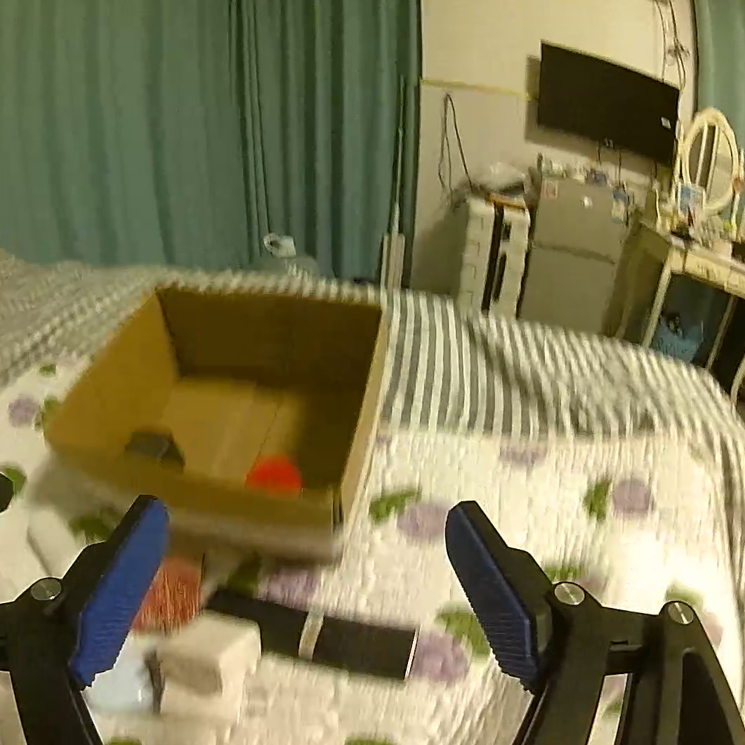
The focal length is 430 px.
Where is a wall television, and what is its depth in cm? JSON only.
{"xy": [608, 102], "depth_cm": 128.6}
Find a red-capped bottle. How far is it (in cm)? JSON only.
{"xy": [274, 475], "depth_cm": 28.0}
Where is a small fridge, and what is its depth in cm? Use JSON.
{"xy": [576, 253], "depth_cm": 148.8}
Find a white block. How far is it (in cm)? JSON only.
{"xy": [211, 661], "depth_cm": 21.3}
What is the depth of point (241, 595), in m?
0.283
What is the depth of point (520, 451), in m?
0.360
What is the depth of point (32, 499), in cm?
33.3
